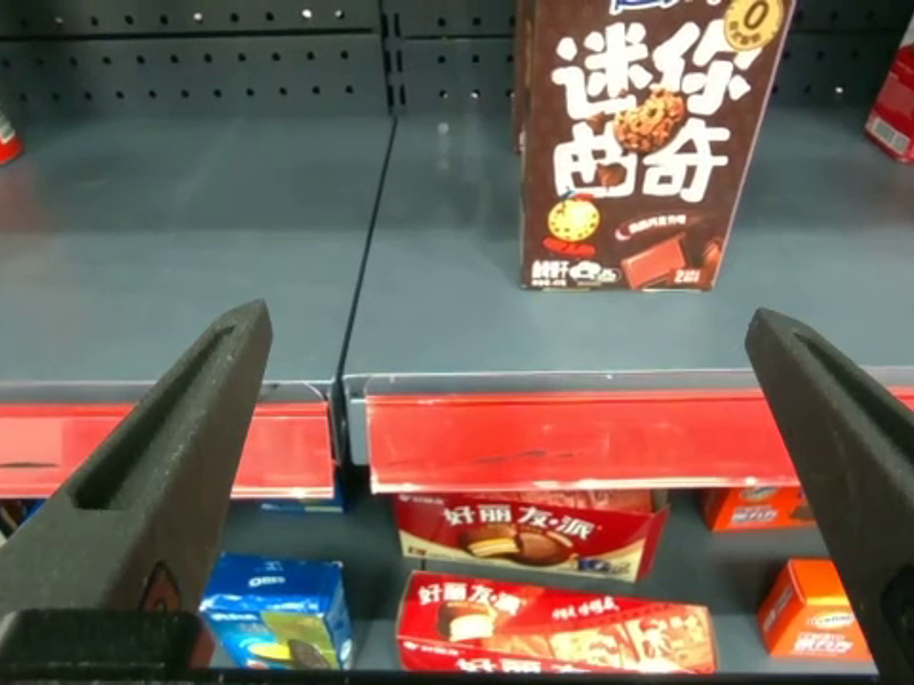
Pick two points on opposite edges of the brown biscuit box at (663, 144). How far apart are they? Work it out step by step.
Real span ~ 9.1 cm
Opposite edges: (526, 144), (753, 144)
Span in the image = 753 - 526 = 227 px
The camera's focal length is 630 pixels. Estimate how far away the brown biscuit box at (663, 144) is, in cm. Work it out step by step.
Depth = focal length * real span / span in the image = 630 * 9.1 / 227 = 25.3 cm
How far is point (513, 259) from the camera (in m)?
0.319
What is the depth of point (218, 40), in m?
0.449
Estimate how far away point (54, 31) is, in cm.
44.3
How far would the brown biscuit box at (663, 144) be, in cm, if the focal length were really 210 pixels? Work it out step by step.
Depth = focal length * real span / span in the image = 210 * 9.1 / 227 = 8.4 cm
